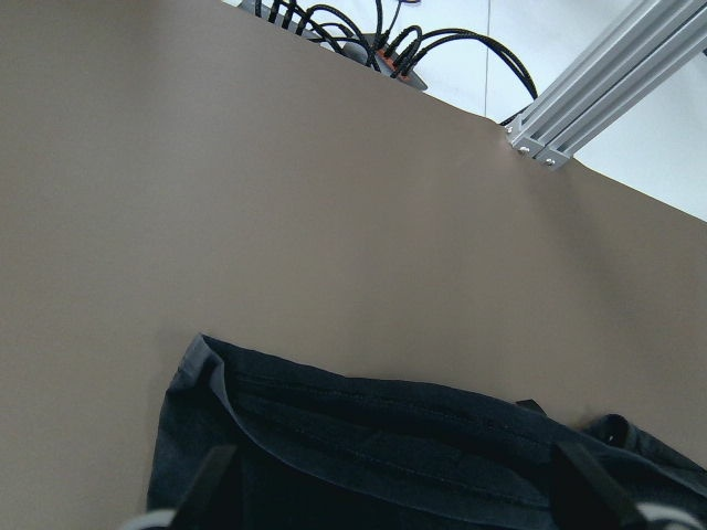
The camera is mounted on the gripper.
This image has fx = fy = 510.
Q: Tell me the distance between the camera and the spot at [312, 460].
[A] 63 centimetres
[B] 31 centimetres
A: [B]
Q: how far is it the spot at [249, 245] to the spot at [411, 315]
[A] 7 centimetres
[B] 13 centimetres
[C] 9 centimetres
[D] 5 centimetres
A: [B]
Q: How far away from the viewer does the spot at [461, 279] sit?
[A] 20 centimetres
[B] 43 centimetres
A: [B]
